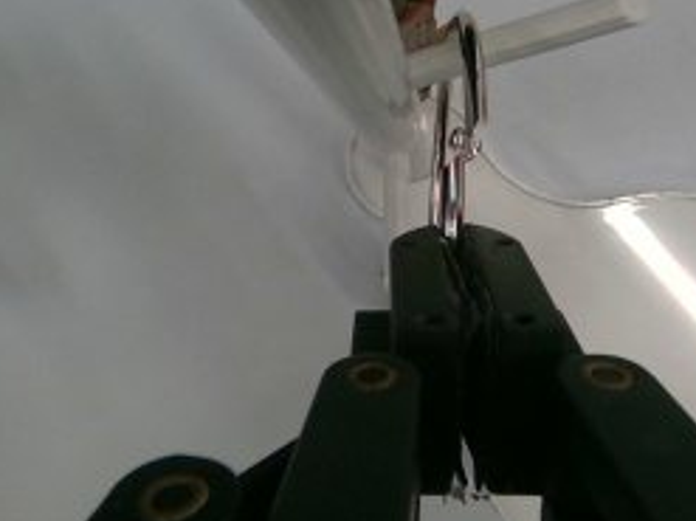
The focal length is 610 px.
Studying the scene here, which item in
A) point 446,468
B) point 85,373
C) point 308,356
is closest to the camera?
point 446,468

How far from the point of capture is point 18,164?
31.4 cm

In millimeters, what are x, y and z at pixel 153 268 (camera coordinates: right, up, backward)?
(-91, -4, -300)

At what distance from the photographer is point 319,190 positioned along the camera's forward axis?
0.929 feet

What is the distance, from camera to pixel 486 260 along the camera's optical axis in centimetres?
10.2

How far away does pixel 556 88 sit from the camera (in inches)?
10.27

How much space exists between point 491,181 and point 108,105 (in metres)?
0.187

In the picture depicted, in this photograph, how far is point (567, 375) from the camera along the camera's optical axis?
0.071m

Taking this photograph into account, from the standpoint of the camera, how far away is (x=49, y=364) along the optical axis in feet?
1.026

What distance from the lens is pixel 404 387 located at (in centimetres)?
7.0

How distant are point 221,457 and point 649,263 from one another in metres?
0.212

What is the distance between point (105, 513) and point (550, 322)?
5.6cm

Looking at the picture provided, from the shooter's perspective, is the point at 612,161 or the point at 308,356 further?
the point at 308,356

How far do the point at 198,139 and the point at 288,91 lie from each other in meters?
0.049

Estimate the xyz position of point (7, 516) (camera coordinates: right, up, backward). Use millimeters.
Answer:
(-167, -126, -319)

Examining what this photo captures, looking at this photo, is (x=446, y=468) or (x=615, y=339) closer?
(x=446, y=468)

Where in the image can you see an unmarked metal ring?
(452, 164)

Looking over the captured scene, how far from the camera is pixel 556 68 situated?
0.261 m
